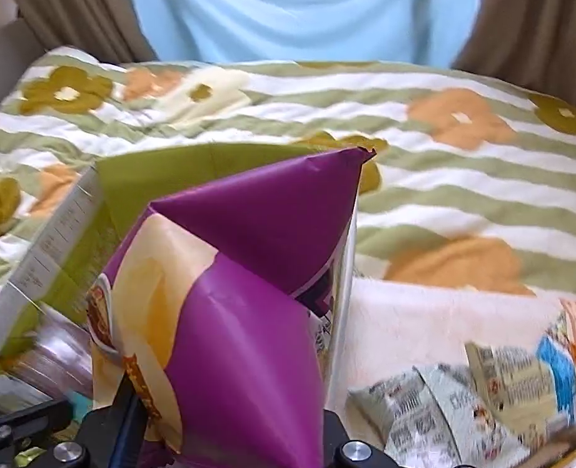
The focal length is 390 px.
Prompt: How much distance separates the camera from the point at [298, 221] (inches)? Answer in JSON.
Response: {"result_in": 4.0}

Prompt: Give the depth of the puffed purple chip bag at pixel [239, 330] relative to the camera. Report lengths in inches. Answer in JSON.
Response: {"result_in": 3.0}

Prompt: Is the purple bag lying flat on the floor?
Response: No, the purple bag is held up in front of the camera, over an open box.

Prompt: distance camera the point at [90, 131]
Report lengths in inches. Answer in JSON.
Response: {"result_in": 35.9}

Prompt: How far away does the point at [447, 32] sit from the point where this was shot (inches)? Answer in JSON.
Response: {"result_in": 46.0}

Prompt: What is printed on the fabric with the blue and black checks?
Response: The fabric isn't blue and black checked; it has green and white wavy stripes with orange and olive flowers.

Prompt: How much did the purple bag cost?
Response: Can't tell from the photo.

